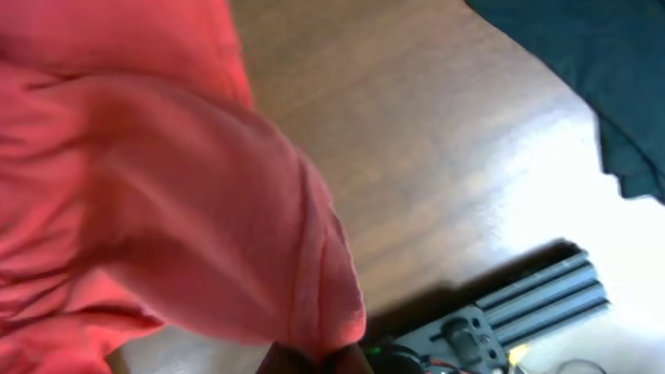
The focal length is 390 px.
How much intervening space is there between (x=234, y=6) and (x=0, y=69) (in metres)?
0.210

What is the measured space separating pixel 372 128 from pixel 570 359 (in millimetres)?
291

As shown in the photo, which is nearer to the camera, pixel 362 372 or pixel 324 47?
pixel 362 372

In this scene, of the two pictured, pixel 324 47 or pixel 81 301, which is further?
pixel 81 301

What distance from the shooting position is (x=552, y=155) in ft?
1.112

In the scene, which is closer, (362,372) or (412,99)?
(362,372)

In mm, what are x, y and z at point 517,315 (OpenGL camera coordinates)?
(163, -113, -347)

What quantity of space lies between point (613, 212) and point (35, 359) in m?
0.563

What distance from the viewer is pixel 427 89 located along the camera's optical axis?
33.0 centimetres

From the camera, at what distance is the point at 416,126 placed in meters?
0.337

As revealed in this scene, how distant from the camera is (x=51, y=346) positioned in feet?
1.202

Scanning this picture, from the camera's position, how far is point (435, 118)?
13.20 inches

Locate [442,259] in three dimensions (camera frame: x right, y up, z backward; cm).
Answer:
(10.1, -6.6, -36.1)

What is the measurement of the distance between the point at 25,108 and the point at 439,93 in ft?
1.176

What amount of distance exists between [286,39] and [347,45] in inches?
2.03

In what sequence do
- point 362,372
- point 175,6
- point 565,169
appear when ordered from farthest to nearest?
point 565,169 > point 175,6 > point 362,372

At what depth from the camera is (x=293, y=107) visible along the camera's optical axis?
33.6 centimetres

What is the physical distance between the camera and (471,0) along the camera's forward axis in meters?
0.314

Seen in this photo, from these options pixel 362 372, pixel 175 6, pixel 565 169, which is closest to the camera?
pixel 362 372

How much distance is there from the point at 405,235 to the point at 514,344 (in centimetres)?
13.7

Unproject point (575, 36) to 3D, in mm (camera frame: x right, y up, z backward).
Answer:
(194, 121, -317)

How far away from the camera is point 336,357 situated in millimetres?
67

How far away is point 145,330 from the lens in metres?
0.368
